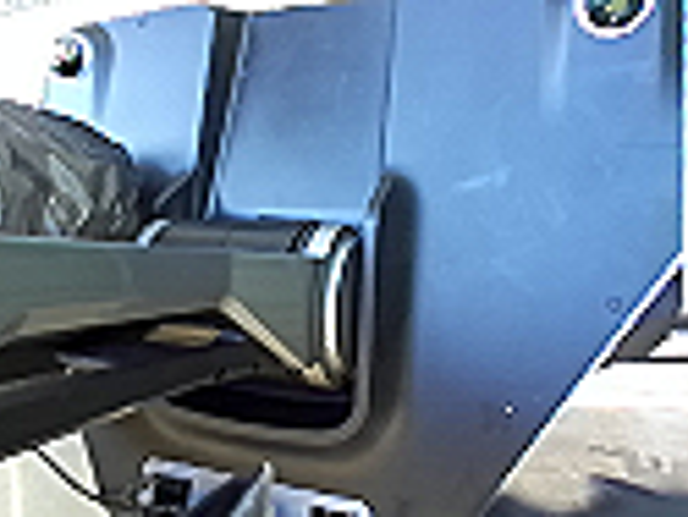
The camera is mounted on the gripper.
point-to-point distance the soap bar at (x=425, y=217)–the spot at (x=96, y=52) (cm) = Not found.
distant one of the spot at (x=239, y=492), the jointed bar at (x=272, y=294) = spot at (x=239, y=492)
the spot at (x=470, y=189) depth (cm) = 38.7
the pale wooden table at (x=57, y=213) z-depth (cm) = Not visible.
